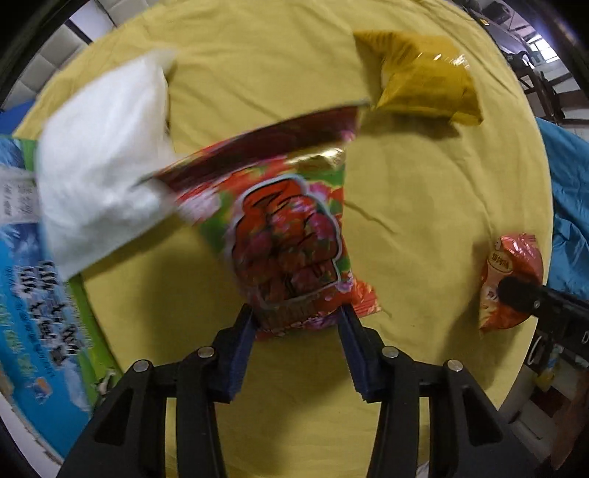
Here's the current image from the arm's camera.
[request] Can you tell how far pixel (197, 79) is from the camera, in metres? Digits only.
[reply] 0.113
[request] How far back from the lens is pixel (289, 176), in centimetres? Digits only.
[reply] 7.2
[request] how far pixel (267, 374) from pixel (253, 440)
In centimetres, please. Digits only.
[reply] 10.0
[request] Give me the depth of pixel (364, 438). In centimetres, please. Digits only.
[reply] 16.8
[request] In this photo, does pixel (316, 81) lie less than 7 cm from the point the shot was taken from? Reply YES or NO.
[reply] NO
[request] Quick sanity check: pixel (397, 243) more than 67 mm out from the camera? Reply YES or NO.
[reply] YES
